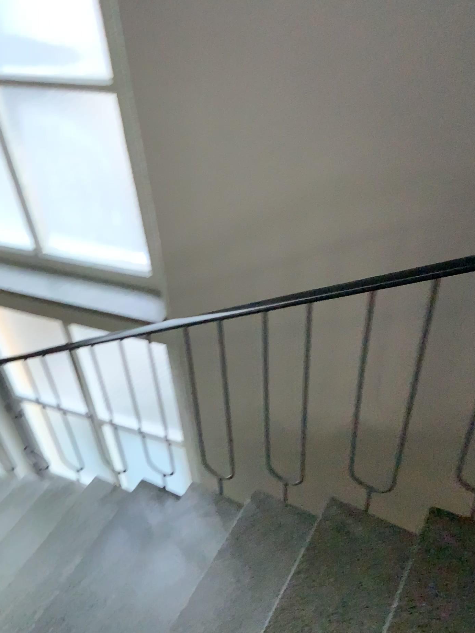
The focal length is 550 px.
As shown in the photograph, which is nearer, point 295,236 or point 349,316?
point 295,236

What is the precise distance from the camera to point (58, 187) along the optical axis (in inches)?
94.9

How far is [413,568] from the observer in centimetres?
149

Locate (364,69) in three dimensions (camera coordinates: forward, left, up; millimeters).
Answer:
(1402, -328, 637)

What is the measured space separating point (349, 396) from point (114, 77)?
1458 millimetres

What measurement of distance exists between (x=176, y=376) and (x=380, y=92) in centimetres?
158

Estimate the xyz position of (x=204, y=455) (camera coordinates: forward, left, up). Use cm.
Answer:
(271, 16, -68)

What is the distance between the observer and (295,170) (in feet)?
5.44

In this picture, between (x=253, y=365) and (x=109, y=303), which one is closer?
(x=253, y=365)

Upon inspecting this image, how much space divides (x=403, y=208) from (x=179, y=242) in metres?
0.81

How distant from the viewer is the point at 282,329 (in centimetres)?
210

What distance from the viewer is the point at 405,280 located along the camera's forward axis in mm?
1268

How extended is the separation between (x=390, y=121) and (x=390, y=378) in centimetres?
96

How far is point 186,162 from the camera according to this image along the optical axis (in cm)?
179

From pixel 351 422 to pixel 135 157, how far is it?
4.40 feet

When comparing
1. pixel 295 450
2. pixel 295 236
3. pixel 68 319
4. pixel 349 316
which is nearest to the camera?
pixel 295 236

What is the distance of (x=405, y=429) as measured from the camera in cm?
217

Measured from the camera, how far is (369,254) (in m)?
1.74

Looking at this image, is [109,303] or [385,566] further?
[109,303]

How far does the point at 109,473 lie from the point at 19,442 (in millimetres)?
1212

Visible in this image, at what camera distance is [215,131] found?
1675mm

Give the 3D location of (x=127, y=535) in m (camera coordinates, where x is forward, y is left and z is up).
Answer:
(2.36, 0.47, -0.93)

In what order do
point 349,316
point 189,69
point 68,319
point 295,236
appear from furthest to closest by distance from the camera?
1. point 68,319
2. point 349,316
3. point 295,236
4. point 189,69
